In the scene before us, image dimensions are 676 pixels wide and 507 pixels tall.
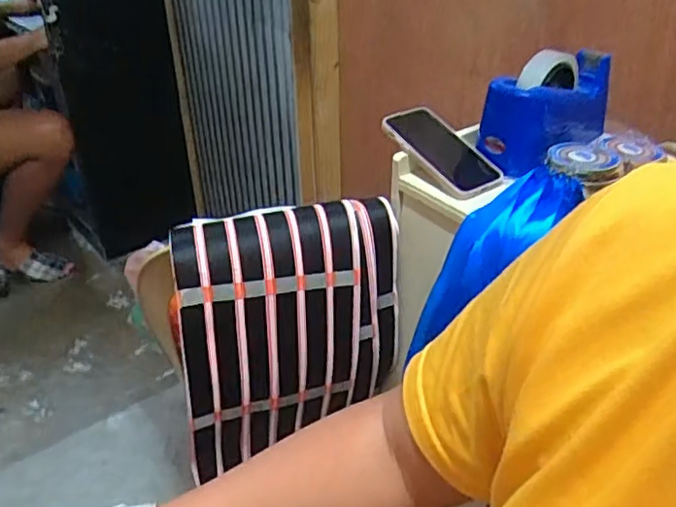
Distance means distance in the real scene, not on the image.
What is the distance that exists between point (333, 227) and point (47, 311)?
140.9cm

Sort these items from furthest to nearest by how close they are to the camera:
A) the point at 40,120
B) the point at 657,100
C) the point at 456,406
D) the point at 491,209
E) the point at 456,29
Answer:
the point at 40,120
the point at 456,29
the point at 657,100
the point at 491,209
the point at 456,406

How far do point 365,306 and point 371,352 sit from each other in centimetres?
7.2

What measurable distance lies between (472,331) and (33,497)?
1.296 meters

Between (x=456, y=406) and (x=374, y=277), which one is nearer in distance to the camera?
(x=456, y=406)

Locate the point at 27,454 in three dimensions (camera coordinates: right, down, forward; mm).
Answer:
(-704, 455, 1410)

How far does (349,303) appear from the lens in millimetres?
739

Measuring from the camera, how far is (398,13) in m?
1.228

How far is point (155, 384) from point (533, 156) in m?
1.208

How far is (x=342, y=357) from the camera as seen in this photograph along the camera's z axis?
0.778 metres

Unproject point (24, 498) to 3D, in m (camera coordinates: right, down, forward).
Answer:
(-0.663, 0.519, 1.316)

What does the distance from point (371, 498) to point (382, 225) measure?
1.240ft

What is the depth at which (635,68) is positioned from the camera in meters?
0.935

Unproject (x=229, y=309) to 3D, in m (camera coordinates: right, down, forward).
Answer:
(-0.121, 0.062, 0.695)

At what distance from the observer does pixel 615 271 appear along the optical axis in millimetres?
251

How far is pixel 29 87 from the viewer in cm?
208.3

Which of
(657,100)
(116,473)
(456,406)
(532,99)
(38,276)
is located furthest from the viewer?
(38,276)

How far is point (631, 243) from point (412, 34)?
1101mm

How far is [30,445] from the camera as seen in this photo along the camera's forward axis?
4.718 feet

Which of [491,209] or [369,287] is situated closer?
[491,209]

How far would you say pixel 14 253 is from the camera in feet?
6.148

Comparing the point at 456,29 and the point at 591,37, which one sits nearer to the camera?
the point at 591,37

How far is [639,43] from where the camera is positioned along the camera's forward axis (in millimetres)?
916
